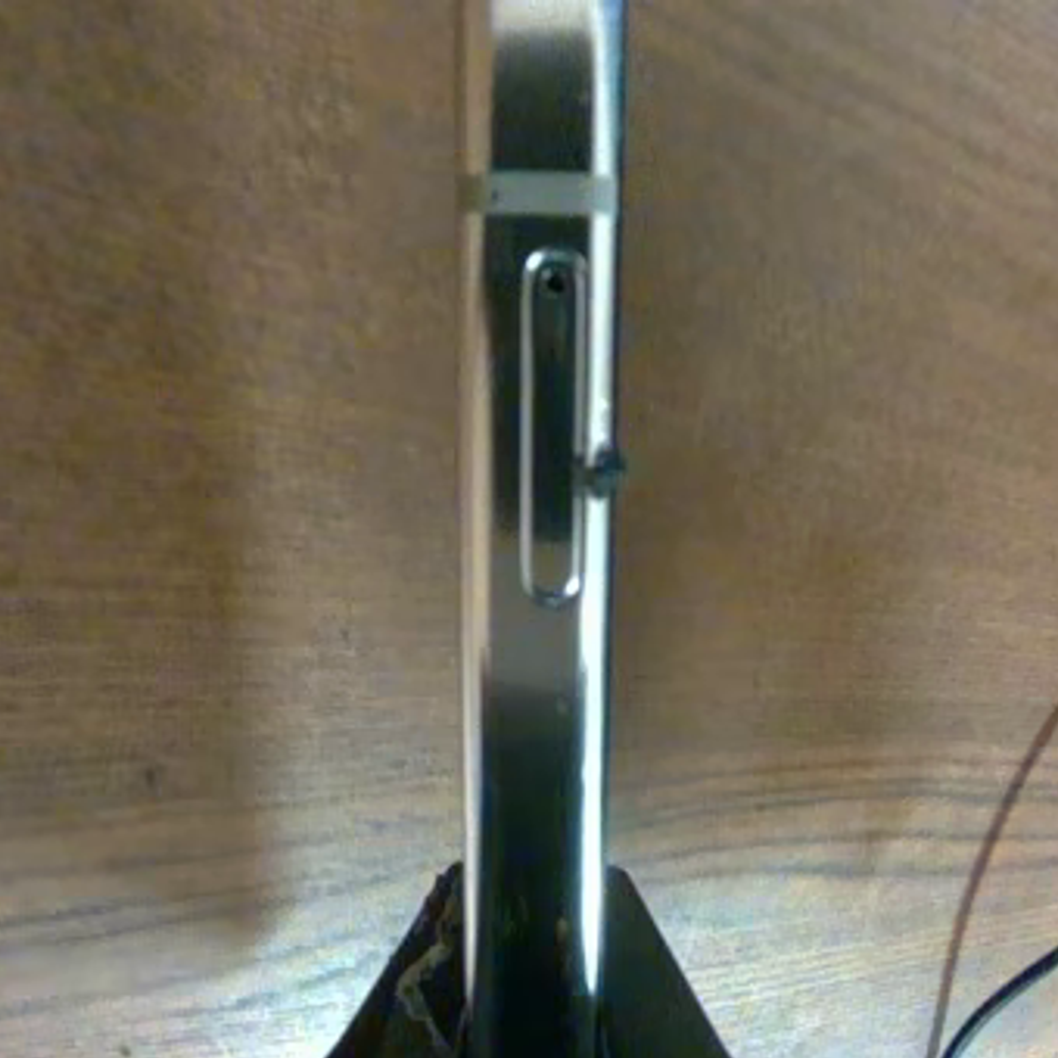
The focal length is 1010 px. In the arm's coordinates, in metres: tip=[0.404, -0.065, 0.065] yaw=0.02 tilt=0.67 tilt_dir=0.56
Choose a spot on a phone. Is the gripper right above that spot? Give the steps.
Phone: at (543, 45)
Where the gripper would land: (275, 723)
Gap right in the picture ≈ -0.015 m (as if seen from straight overhead; perspective puts the point's pixel right of the landing spot)
Gap up in the picture ≈ 0.069 m
Picture right, in the arm's axes = (cos(yaw), sin(yaw)) = (cos(0.02), sin(0.02)) = (1.000, 0.020)
Picture up, in the arm's axes = (-sin(yaw), cos(yaw)) = (-0.020, 1.000)
Move = gap right × picture right + gap up × picture up = -0.015 × (1.000, 0.020) + 0.069 × (-0.020, 1.000) = (-0.016, 0.069) m
Goal = tip + move = (0.404, -0.065) + (-0.016, 0.069) = (0.388, 0.004) m
Distance to move = √((-0.016)² + 0.069²) = 0.071 m
Lined up (within 0.02 m)? 0.071 ≥ 0.02, so no
